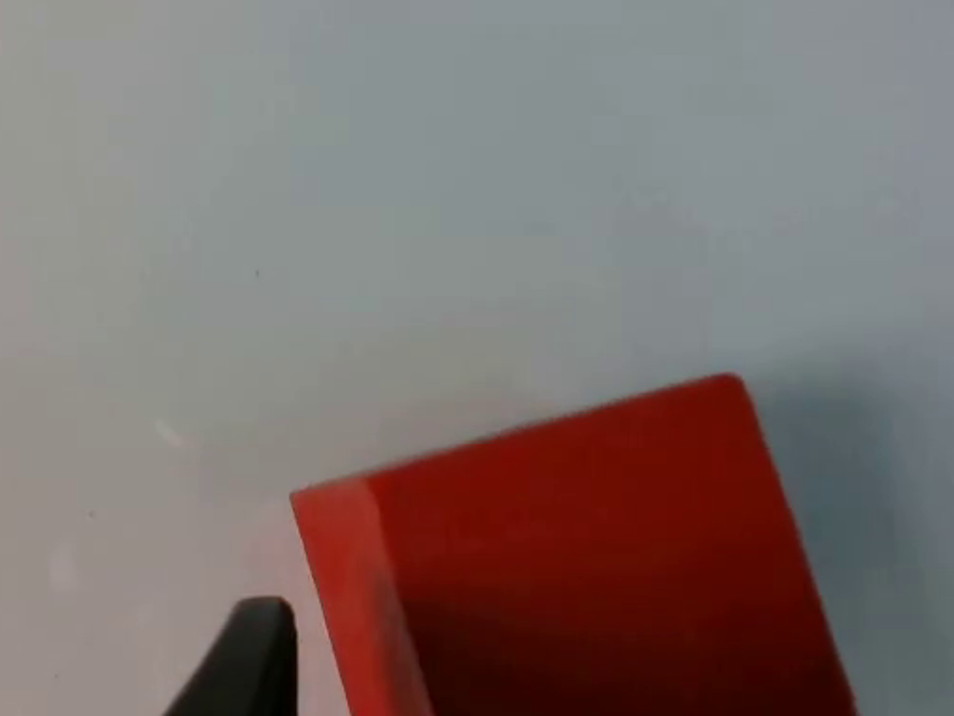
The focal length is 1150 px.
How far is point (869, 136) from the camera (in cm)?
21.7
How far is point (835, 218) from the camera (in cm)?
21.2
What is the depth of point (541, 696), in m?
0.129
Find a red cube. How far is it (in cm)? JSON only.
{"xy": [575, 584], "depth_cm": 13.3}
